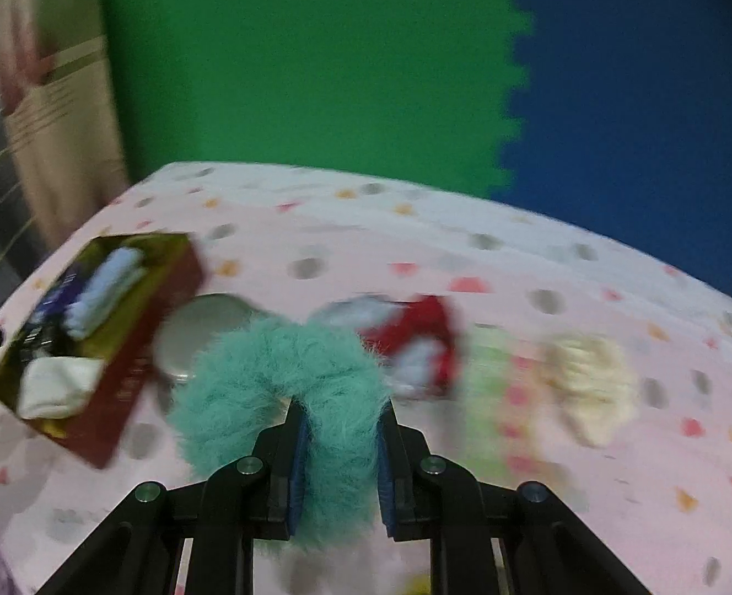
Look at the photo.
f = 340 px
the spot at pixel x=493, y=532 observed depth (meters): 0.063
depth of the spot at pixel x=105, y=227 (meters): 0.427
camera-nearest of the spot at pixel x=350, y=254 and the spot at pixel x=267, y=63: spot at pixel x=350, y=254
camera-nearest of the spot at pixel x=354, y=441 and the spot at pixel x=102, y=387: spot at pixel x=354, y=441
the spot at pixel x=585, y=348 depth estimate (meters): 0.234
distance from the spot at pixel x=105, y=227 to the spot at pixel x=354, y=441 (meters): 0.557
